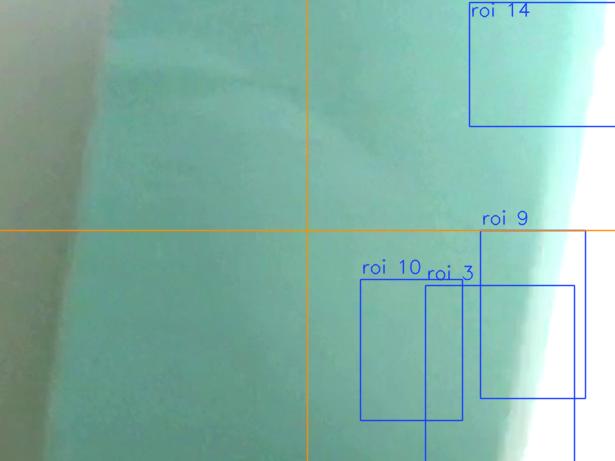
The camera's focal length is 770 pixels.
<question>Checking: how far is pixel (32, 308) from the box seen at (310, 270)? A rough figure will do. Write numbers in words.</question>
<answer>Six centimetres</answer>
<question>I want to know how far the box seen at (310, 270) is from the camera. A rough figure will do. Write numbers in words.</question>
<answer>Seven centimetres</answer>
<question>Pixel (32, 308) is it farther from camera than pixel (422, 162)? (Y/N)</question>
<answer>Y</answer>
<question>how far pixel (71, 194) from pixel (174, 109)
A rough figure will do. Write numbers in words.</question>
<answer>Six centimetres</answer>
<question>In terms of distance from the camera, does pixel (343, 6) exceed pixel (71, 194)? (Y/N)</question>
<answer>N</answer>
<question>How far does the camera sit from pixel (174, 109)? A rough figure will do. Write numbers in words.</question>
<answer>Six centimetres</answer>
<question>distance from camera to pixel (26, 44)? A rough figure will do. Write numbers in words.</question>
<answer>Eleven centimetres</answer>
